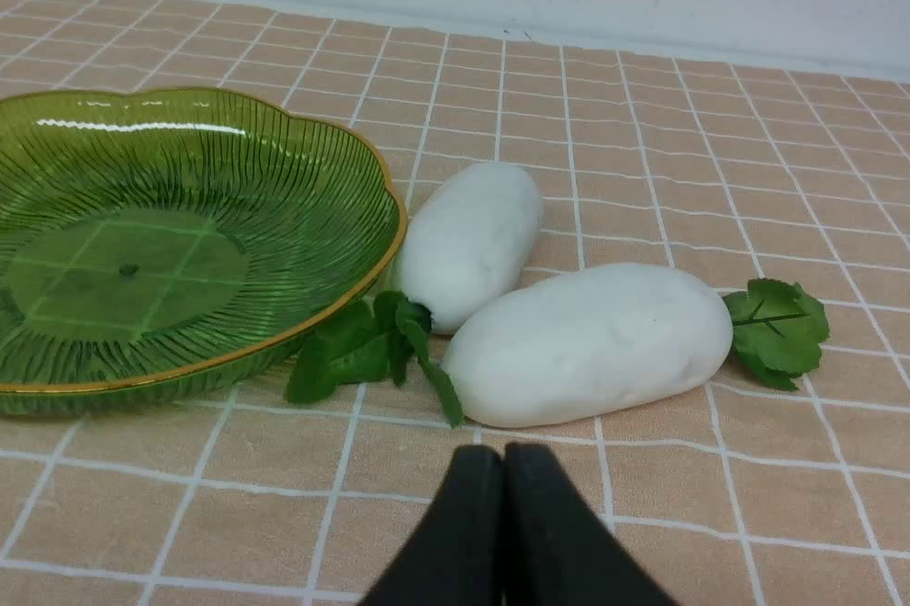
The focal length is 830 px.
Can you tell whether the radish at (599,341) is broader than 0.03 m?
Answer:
yes
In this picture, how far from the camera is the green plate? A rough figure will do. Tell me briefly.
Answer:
It's 0.38 m away.
